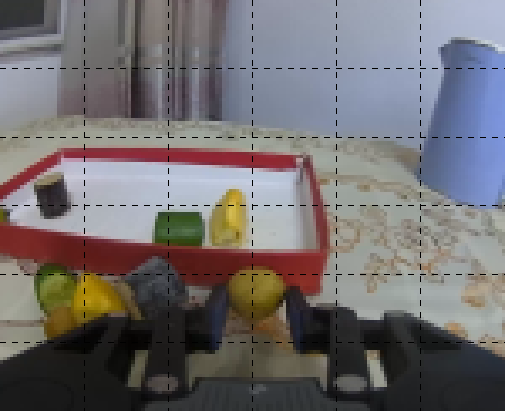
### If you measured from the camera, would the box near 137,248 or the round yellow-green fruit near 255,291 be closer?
the round yellow-green fruit

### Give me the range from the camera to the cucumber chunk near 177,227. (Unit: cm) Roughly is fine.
Estimated at 22 centimetres.

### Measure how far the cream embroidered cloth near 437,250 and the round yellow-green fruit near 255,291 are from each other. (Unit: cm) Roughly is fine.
My estimate is 21 centimetres.

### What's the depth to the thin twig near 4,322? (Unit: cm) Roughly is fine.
Maybe 15 centimetres.

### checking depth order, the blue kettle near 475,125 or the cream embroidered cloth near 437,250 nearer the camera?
The cream embroidered cloth is closest.

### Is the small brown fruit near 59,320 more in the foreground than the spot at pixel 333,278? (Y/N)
Y

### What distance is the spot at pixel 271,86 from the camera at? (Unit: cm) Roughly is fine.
I'd estimate 122 centimetres.

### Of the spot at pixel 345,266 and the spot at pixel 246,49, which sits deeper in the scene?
The spot at pixel 246,49 is farther.

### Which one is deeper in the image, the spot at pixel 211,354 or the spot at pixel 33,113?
Probably the spot at pixel 33,113.

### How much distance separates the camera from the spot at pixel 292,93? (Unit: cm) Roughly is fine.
Its depth is about 118 centimetres.

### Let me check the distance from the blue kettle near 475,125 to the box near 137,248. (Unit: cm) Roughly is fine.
42 centimetres or so.

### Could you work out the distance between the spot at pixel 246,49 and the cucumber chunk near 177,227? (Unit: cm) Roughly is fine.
Close to 120 centimetres.

